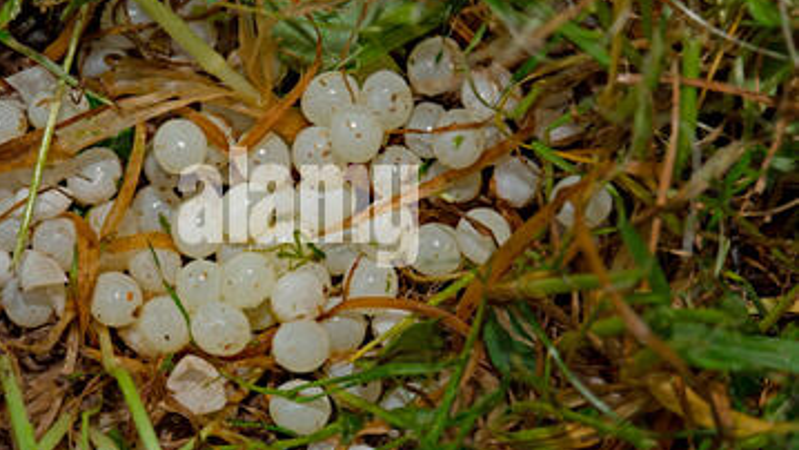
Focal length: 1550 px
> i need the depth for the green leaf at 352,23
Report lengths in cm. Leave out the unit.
11
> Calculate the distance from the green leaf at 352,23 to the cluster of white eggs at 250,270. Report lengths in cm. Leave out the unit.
2
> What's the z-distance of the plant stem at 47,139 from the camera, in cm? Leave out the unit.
11
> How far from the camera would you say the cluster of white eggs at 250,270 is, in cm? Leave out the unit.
10
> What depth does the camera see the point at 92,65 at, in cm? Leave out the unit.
11
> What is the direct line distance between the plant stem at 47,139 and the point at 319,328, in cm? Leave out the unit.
2
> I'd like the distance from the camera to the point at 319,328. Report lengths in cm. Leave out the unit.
10
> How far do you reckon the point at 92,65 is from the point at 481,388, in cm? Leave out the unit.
4
